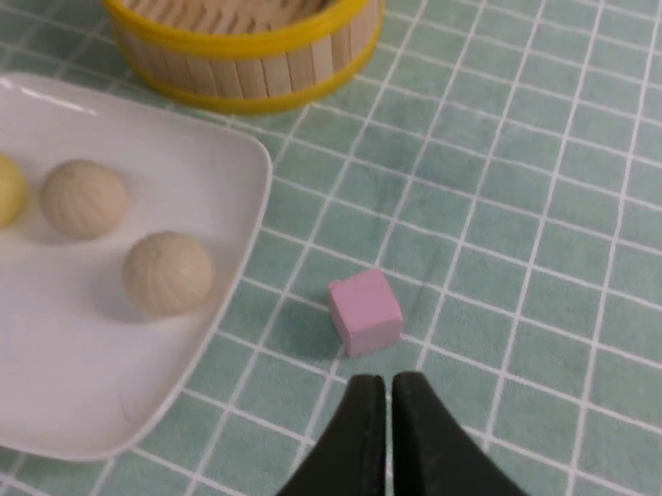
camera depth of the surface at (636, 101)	48.1 centimeters
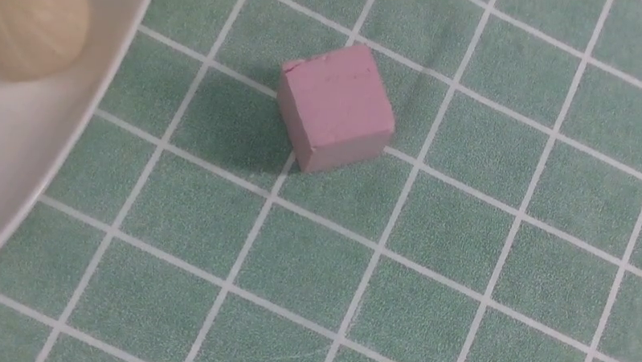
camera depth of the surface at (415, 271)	29.1 centimeters
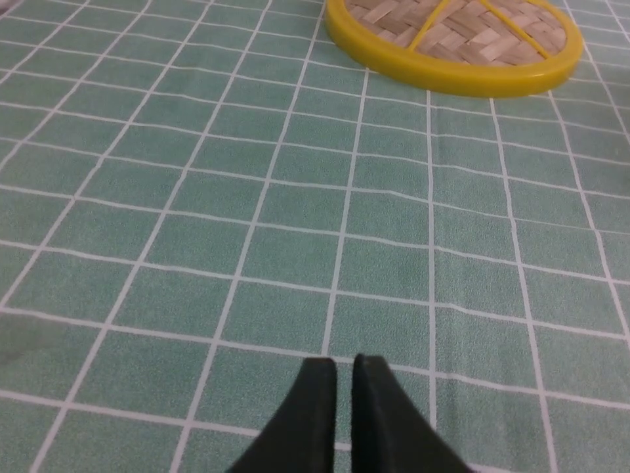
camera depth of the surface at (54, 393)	23.2 centimeters
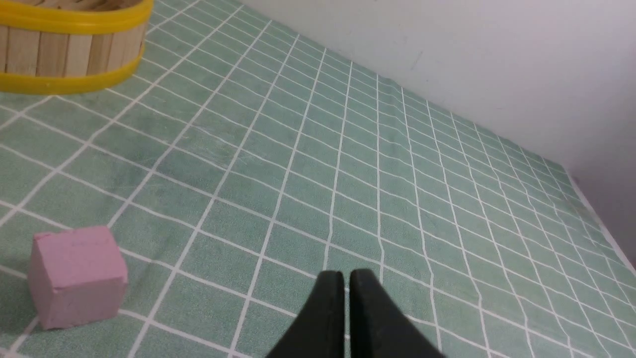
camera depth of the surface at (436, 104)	76.6 centimeters
